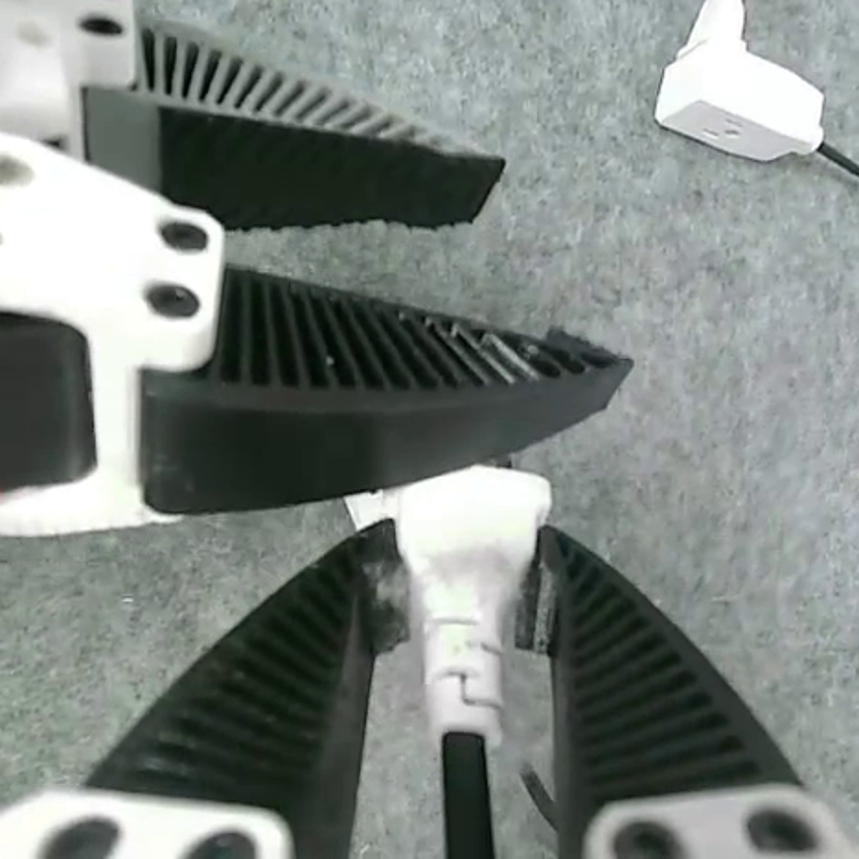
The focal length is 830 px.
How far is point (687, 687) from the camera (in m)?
0.09
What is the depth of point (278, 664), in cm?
9.7
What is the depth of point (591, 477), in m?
0.30
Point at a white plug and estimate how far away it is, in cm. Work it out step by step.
Location: (731, 100)
Opposite edges: (687, 45), (822, 98)
Span in the image = sqrt((822 - 687)^2 + (98 - 45)^2) = 145 px
Actual span: about 4.9 cm
Distance from the camera = focal length * actual span / span in the image = 830 * 4.9 / 145 = 28.0 cm
